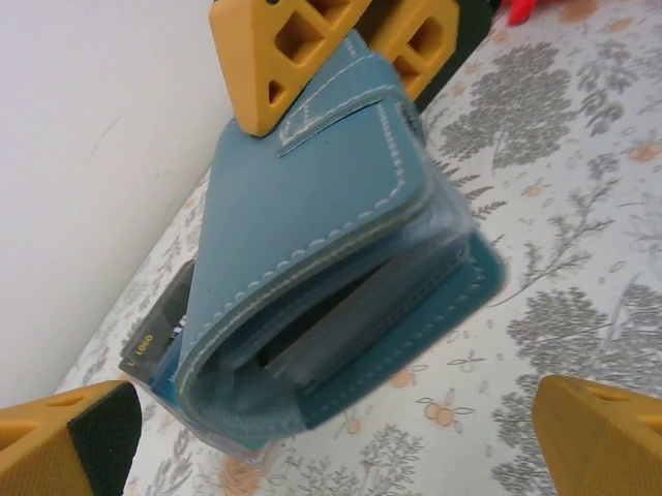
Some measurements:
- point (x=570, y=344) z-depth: 21.5 cm
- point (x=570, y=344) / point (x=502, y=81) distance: 25.4 cm
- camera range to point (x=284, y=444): 27.3 cm
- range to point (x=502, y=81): 36.6 cm
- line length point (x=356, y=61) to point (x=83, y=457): 10.2 cm
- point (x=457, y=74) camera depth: 40.8 cm
